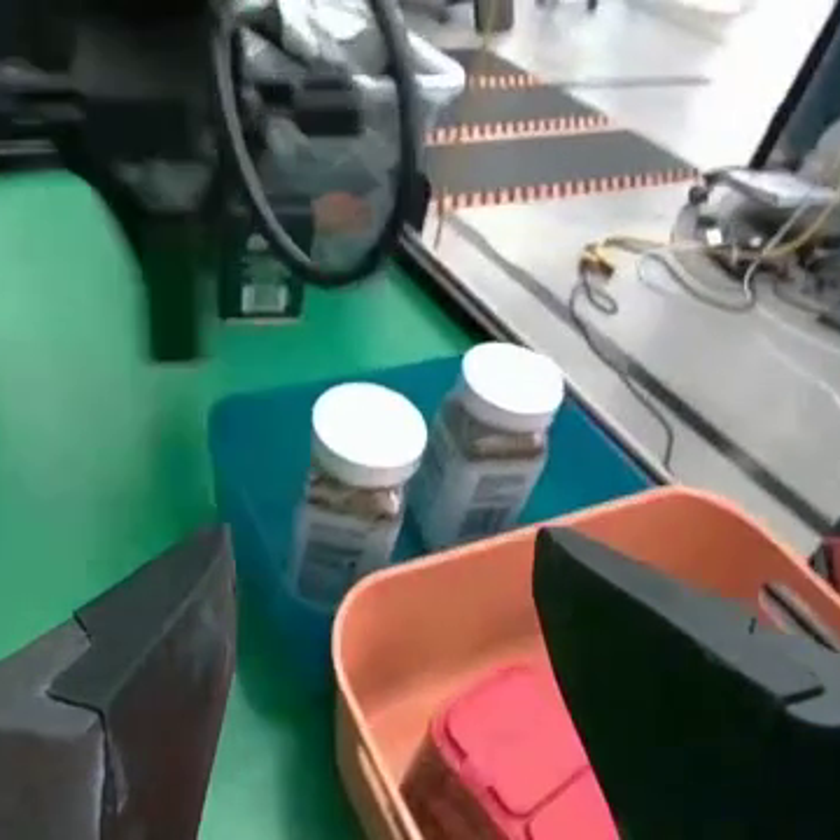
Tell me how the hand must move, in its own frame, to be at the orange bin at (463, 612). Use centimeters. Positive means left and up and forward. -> -4.7, -12.6, 16.9
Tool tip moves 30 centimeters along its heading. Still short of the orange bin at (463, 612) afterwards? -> no
